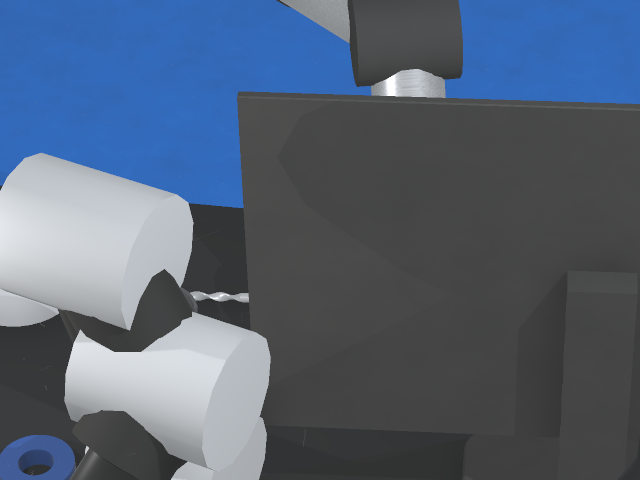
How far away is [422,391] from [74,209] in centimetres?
42.6

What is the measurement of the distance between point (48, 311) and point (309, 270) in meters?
0.440

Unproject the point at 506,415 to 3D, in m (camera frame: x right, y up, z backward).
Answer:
(0.156, -0.147, -2.184)

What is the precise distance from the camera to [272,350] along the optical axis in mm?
2158

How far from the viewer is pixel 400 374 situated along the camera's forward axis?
2.163 meters

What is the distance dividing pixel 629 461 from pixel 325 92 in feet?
5.889

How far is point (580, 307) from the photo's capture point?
81.18 inches

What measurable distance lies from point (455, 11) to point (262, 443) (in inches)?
15.71

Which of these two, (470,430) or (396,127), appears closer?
(396,127)

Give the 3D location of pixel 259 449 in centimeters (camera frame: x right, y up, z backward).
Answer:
(-5.1, -17.6, -219.0)

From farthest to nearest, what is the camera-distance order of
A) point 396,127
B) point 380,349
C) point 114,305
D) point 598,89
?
point 598,89 → point 380,349 → point 396,127 → point 114,305

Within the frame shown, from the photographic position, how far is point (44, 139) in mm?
3939

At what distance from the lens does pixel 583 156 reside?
6.548 feet

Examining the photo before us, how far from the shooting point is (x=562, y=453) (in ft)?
7.121

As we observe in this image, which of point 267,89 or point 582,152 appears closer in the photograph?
point 582,152

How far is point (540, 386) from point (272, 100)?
36.0 cm

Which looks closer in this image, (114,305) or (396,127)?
(114,305)

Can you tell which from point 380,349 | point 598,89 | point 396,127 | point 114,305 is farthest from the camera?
point 598,89

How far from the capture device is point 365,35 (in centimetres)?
219.1

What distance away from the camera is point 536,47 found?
408.3 centimetres

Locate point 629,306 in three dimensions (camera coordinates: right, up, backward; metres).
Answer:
(0.244, -0.053, -2.057)

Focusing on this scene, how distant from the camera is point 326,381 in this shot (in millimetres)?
2176

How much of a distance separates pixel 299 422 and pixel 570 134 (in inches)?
15.27
